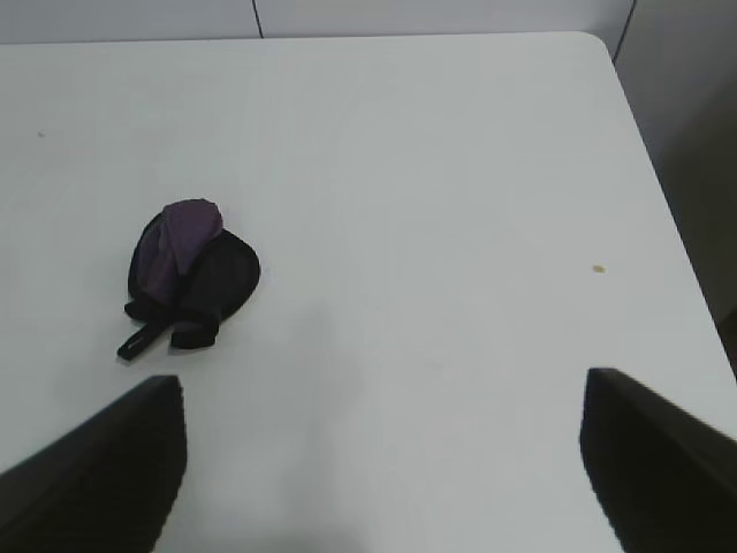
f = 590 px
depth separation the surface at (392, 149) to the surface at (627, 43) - 5.3 inches
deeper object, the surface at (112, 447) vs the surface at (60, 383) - the surface at (60, 383)
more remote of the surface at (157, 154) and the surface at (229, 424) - the surface at (157, 154)
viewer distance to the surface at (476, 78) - 22.9 inches
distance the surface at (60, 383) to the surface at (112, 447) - 12.9 inches
